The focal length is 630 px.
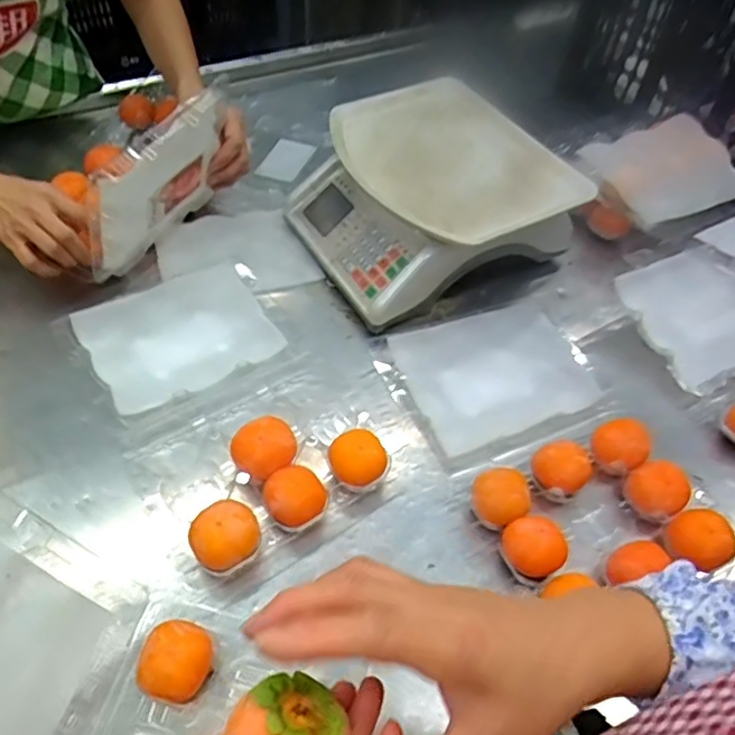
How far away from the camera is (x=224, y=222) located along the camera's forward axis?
83.3 cm

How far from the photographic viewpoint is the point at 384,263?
2.328ft

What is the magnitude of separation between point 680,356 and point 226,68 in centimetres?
85.5

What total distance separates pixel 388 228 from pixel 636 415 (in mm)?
338

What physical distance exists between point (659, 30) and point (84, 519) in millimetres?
923

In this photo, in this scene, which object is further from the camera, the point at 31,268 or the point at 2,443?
the point at 31,268

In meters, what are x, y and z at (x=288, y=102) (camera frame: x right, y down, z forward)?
(-0.130, -0.436, 1.032)

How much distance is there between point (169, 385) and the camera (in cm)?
64.9

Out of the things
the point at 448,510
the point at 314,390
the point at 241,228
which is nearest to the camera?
the point at 448,510

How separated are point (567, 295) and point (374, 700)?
0.588m

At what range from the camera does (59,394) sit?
0.631 metres

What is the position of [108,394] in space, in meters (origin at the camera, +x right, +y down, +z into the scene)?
(-0.254, 0.027, 0.615)

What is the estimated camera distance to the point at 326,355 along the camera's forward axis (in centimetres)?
68.4

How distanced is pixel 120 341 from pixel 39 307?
0.527 feet

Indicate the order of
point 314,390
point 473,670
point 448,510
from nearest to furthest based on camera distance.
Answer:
point 473,670, point 448,510, point 314,390

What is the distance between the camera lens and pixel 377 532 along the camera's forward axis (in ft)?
1.864

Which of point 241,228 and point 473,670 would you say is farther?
point 241,228

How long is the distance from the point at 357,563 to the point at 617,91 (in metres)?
0.914

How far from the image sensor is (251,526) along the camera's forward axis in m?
0.520

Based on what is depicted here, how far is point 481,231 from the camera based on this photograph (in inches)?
25.79

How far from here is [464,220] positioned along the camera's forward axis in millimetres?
683

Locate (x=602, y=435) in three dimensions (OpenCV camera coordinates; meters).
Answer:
(0.227, 0.066, 0.607)

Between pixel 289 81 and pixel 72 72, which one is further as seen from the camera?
pixel 289 81
